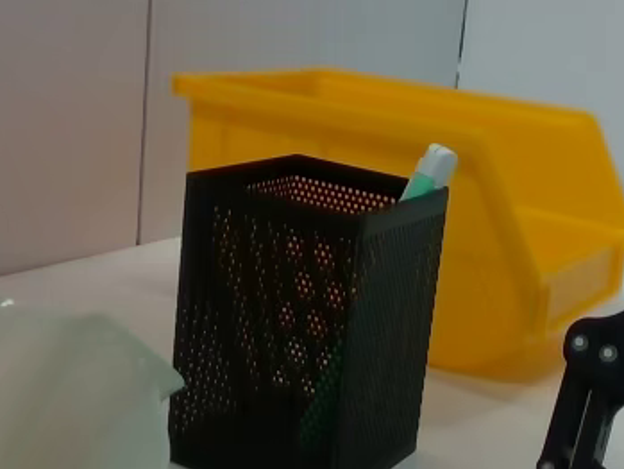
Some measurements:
1. Tell me the distance from the viewpoint to the pen holder at (310, 324).
~14.6 inches
2. Given 40 inches, is the spot at pixel (542, 382) nearer the camera than that?
yes
3. Along the viewing direction, how far away is the spot at pixel (154, 326)?
~22.0 inches
4. Camera-to-spot at pixel (619, 462) range?
~17.5 inches
5. 39 inches — is the spot at pixel (392, 192) closer than that to the camera?
yes
